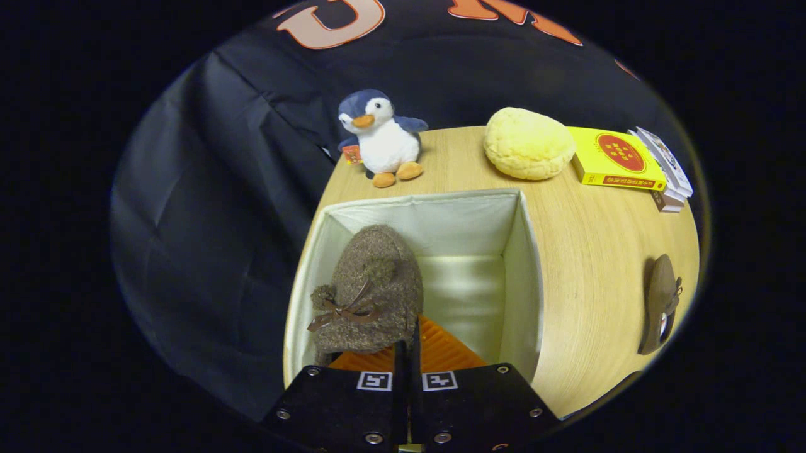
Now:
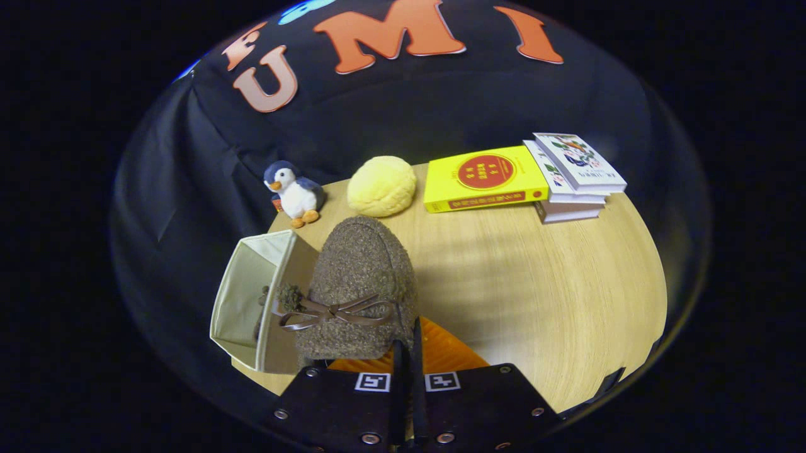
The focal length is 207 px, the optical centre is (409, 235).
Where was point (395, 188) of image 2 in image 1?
[567, 149]
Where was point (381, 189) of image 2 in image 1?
[554, 147]
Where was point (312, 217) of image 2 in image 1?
[414, 171]
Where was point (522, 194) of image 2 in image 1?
[653, 183]
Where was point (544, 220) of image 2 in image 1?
[661, 208]
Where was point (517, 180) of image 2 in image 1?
[649, 169]
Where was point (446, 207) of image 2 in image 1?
[599, 180]
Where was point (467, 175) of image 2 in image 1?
[611, 153]
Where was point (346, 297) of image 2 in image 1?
moved
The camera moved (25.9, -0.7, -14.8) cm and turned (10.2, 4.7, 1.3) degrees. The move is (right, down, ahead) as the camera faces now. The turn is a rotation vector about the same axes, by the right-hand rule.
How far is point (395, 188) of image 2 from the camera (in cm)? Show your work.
Same point in image 1: (567, 149)
Lens distortion: too large to triangulate
Depth ≈ 42.4 cm
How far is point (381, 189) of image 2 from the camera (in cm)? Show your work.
Same point in image 1: (554, 147)
Lens distortion: too large to triangulate
Depth ≈ 42.3 cm
